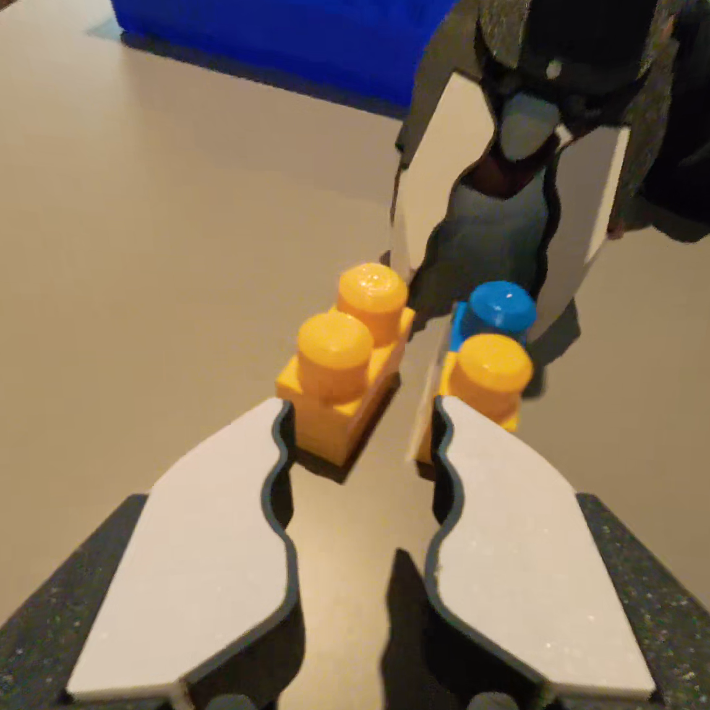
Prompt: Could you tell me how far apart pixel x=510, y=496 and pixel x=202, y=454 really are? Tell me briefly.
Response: Somewhere around 63 mm.

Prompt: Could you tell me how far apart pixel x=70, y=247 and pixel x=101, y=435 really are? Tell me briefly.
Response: Somewhere around 120 mm.

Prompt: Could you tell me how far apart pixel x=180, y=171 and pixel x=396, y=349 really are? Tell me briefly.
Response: Somewhere around 202 mm.

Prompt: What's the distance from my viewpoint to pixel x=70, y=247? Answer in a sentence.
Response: It's about 273 mm away.

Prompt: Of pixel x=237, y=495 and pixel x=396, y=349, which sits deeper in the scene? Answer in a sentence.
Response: The farther one is pixel x=396, y=349.

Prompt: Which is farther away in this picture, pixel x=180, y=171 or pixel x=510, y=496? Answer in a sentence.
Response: The farther one is pixel x=180, y=171.

